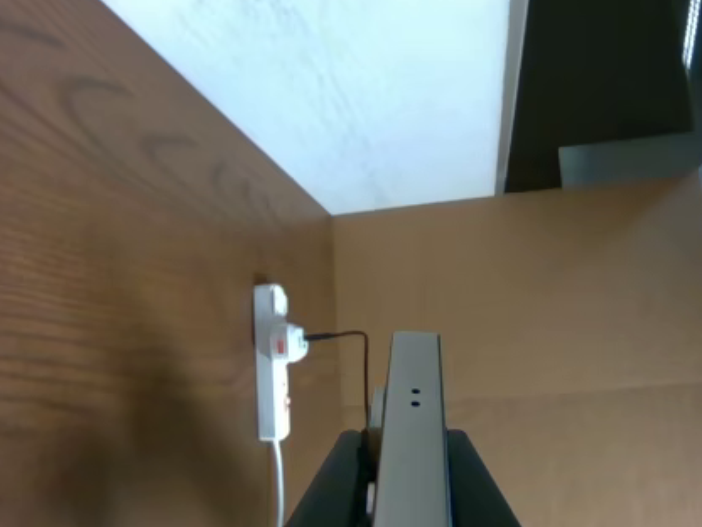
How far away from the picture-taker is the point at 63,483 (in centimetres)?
40.0

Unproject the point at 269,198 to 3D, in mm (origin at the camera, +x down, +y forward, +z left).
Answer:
(-100, 860, 123)

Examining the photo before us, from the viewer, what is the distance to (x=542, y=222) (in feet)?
3.550

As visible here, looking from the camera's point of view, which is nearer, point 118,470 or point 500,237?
point 118,470

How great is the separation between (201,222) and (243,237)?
0.112 meters

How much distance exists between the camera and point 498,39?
0.584 meters

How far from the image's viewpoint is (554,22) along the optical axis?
660 mm

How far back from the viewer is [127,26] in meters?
0.537

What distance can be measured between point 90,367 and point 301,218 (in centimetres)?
60.7

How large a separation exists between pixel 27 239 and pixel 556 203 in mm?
943

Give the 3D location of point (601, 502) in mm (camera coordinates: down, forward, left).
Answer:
(441, 964, -463)

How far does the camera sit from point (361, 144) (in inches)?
33.57

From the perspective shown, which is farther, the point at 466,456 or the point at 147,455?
the point at 147,455

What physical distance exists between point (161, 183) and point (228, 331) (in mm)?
203

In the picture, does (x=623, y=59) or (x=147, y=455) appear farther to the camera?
(x=623, y=59)

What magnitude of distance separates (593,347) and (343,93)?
686 mm

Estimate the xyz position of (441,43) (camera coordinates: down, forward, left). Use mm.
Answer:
(-237, 583, -98)

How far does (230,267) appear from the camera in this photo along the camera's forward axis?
70.6cm

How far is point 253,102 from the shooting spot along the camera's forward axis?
0.702m

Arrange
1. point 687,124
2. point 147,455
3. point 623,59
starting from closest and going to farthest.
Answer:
1. point 147,455
2. point 623,59
3. point 687,124

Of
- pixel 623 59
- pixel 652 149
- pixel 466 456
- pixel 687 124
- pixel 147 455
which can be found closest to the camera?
pixel 466 456

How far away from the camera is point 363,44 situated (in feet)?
1.911

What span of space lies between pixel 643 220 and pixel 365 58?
714mm
